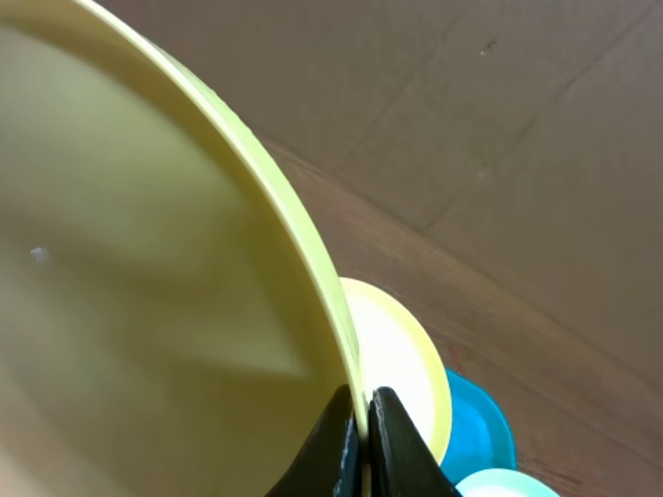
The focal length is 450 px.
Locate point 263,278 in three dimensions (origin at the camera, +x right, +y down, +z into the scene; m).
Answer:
(-0.017, 0.007, 0.112)

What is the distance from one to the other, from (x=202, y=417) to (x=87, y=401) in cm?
4.1

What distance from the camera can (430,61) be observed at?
456 mm

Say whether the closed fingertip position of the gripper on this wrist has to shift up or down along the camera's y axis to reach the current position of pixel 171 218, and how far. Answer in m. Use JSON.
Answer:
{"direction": "up", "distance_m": 0.042}

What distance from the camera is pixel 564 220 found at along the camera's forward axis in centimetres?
53.8

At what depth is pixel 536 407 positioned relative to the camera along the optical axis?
497 millimetres

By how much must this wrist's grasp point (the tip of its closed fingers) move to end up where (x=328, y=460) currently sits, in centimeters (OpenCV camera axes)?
(-0.7, -0.5, -3.1)

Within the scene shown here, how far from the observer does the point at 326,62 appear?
0.477 metres

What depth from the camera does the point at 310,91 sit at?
50.1cm

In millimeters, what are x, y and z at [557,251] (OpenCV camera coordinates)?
(297, 5, 568)

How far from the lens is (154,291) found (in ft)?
0.423

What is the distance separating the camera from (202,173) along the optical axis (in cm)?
11.2

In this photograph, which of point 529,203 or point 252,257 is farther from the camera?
point 529,203

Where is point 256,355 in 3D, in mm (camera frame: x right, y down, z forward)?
(-20, 29, 121)

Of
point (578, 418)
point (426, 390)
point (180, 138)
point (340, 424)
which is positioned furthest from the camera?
point (578, 418)

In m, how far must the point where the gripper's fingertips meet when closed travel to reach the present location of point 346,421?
0.021

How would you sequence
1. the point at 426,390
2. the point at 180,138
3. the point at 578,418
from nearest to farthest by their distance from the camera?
1. the point at 180,138
2. the point at 426,390
3. the point at 578,418

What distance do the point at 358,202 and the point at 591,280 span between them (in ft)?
1.108

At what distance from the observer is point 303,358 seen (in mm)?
115

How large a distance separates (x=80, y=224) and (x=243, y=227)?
0.174 ft

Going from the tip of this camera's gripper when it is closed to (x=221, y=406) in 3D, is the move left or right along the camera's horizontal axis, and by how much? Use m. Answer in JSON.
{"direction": "left", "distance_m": 0.038}

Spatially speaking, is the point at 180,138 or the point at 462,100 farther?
the point at 462,100

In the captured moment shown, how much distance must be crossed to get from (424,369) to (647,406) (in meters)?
0.448

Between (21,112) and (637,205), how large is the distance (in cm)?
58.8

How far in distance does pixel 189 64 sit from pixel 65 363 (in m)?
0.442

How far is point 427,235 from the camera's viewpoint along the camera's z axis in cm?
58.9

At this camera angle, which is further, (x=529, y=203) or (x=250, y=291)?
(x=529, y=203)
